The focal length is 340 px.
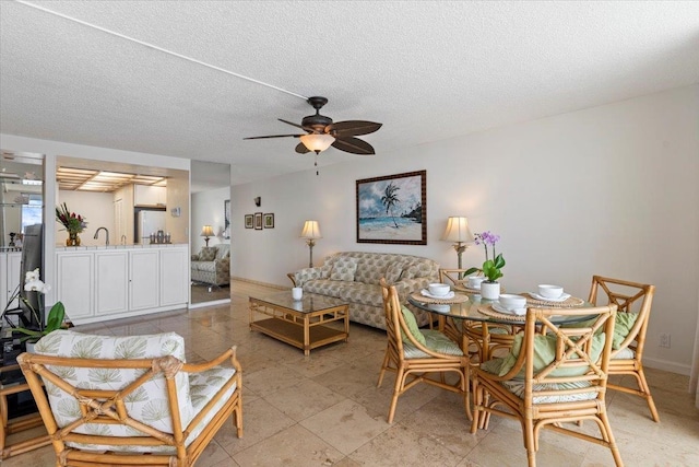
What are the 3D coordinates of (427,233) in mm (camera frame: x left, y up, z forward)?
(-1113, 0, 4793)

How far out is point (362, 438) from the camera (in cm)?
207

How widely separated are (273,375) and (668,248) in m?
3.69

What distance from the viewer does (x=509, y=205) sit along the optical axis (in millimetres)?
3980

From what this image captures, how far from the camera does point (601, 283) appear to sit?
108 inches

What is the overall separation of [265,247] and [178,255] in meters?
2.40

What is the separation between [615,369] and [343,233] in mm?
4366

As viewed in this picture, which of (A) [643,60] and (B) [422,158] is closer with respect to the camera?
(A) [643,60]

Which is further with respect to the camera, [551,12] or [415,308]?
[415,308]

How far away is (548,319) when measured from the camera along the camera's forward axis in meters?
1.73

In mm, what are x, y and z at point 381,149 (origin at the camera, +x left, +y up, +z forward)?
(-488, 1274, 5098)

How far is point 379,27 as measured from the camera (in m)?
2.01

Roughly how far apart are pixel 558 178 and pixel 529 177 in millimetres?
300

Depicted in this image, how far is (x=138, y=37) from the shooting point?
209cm

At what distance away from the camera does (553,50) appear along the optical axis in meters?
2.29

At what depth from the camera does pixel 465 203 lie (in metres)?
4.37

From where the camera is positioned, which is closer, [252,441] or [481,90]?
[252,441]

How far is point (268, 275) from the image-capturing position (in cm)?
770

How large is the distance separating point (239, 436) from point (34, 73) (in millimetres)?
3016

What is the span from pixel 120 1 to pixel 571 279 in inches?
169

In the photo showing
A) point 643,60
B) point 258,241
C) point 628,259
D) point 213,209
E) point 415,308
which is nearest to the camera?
point 643,60

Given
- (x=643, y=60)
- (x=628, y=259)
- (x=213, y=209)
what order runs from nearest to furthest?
(x=643, y=60), (x=628, y=259), (x=213, y=209)

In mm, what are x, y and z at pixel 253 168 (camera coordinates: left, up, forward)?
(1869, 1260, 6578)
